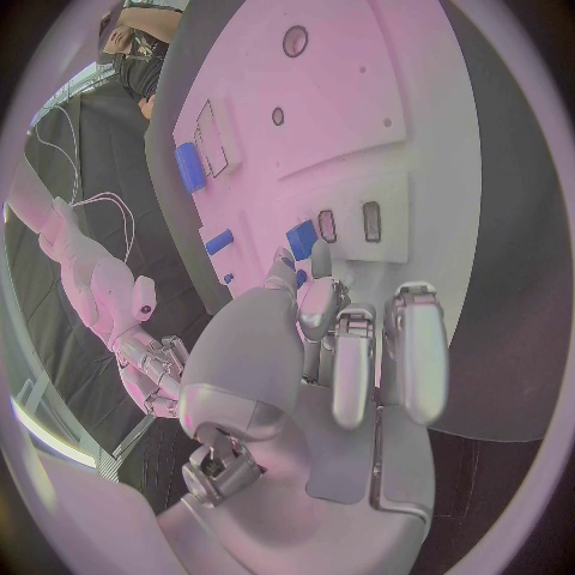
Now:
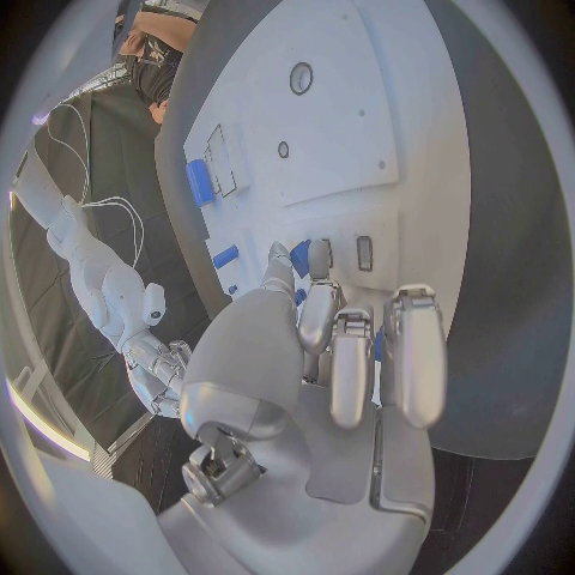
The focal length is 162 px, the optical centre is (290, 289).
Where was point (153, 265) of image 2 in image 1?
[149, 263]
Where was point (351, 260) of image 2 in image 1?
[357, 231]
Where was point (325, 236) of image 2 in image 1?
[327, 207]
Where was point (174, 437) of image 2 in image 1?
[176, 438]
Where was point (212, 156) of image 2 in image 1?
[202, 135]
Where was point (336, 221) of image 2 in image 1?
[338, 187]
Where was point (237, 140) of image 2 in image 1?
[228, 116]
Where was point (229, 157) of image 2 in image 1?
[219, 133]
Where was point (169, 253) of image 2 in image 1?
[164, 249]
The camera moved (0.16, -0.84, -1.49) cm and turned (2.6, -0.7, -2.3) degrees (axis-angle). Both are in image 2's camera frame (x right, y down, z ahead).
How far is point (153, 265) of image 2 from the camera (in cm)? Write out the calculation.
In image 1: (149, 263)
Lens distortion: too large to triangulate
Depth by eye ≈ 72.9 cm
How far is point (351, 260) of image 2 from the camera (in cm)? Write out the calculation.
In image 1: (357, 231)
Lens distortion: too large to triangulate
Depth by eye ≈ 12.6 cm
